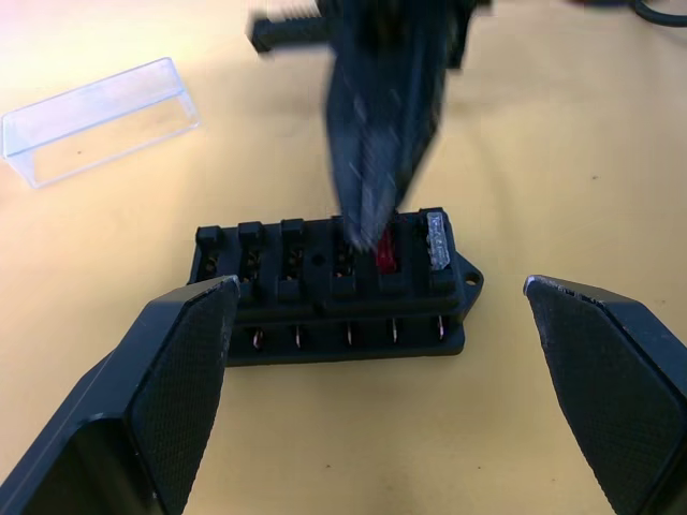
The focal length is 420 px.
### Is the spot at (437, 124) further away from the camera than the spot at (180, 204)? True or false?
false

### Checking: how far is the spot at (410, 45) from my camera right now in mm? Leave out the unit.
115

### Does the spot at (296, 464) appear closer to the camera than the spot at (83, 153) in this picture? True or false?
true

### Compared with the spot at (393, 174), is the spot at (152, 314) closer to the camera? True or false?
true

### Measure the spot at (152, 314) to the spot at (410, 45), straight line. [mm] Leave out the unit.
95

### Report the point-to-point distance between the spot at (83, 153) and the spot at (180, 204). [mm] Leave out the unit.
72

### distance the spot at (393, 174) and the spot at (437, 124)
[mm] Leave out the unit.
20

